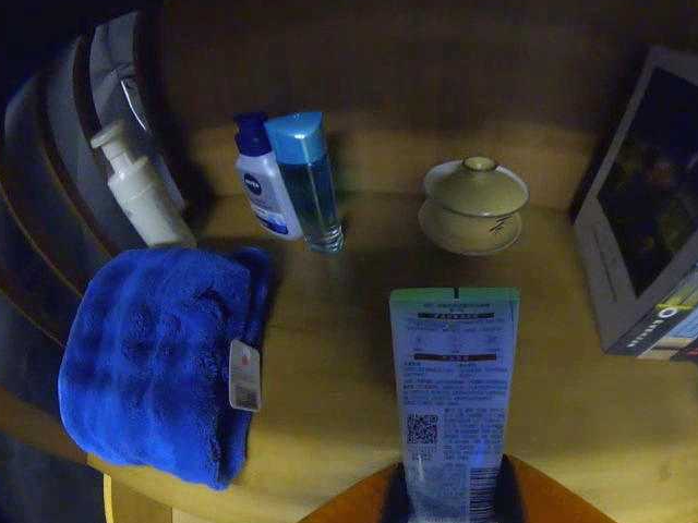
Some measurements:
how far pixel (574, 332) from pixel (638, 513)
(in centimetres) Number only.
16.9

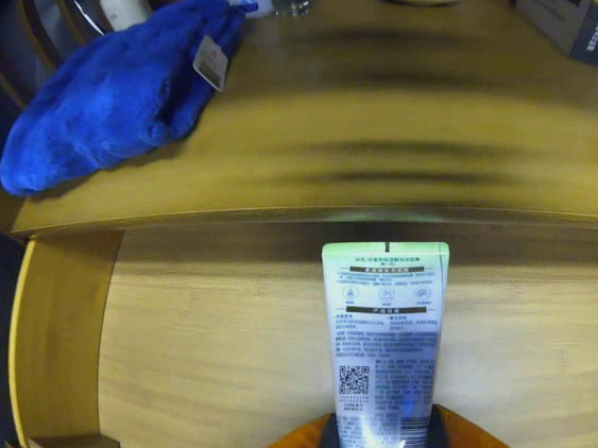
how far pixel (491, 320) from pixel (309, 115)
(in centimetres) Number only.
20.7

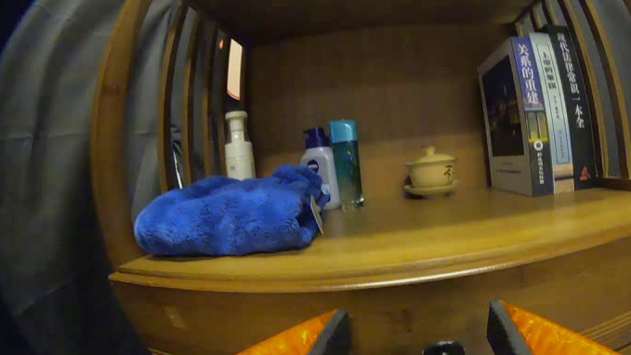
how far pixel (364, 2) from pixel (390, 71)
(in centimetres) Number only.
16.8

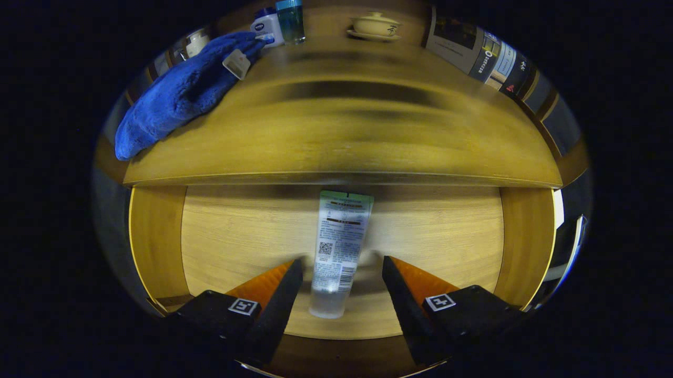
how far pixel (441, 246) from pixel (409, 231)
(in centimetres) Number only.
4.7

